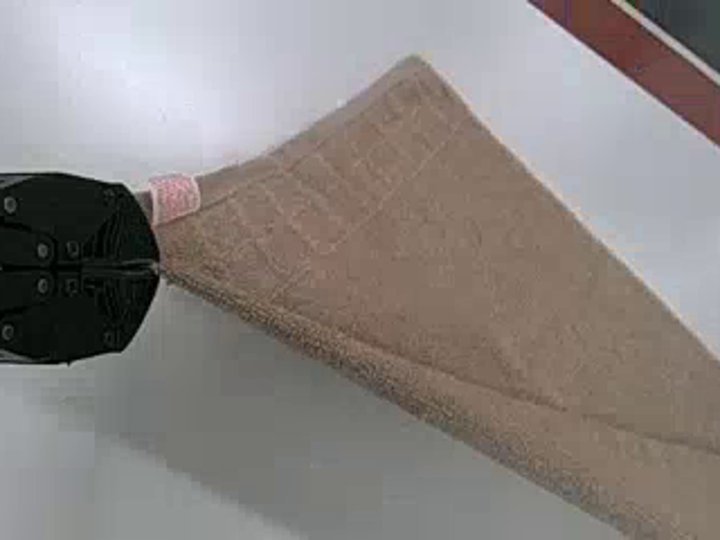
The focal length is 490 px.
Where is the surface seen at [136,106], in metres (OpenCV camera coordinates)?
(-0.131, -0.095, 0.273)

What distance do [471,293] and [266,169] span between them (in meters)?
0.16

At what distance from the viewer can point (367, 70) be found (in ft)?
1.21

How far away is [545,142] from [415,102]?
0.421 ft

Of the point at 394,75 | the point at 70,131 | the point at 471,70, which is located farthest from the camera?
the point at 471,70

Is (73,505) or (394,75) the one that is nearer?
(73,505)

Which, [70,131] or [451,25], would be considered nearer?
[70,131]

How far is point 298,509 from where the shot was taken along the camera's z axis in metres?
0.24

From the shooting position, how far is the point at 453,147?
0.38 m

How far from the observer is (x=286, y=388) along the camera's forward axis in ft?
0.83

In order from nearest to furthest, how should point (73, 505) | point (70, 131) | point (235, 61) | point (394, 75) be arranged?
point (73, 505) → point (70, 131) → point (235, 61) → point (394, 75)

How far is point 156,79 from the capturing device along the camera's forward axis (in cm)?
28.6

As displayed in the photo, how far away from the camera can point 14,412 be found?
19.8 cm

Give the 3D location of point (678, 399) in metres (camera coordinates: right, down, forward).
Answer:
(0.238, 0.097, 0.385)

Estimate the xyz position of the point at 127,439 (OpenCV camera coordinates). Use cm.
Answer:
(-10.6, 7.8, 21.3)

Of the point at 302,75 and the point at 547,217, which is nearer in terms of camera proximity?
the point at 302,75

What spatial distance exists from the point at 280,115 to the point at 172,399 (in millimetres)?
190

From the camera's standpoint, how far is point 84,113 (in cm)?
25.8

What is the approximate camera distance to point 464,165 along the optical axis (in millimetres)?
376

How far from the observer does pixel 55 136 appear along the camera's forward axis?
0.25 metres

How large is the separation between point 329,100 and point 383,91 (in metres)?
0.05

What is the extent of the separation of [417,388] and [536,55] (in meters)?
0.36

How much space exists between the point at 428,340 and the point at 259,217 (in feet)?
0.42
